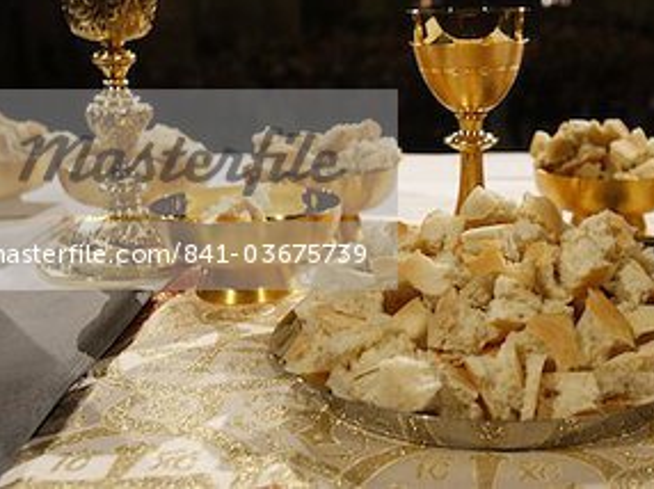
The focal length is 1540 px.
In this image, the depth of the gold bowl located at (248,241) is roughly 1.085 m.
In this image, the depth of the silver plate of bread is roughly 0.901 m.
In this image, the depth of the gold chalice located at (115,113) is roughly 1.232 m.
In this image, the depth of pixel (403,382) is roughly 0.876 m.
In this image, the depth of pixel (604,229) is roughly 0.956 m.
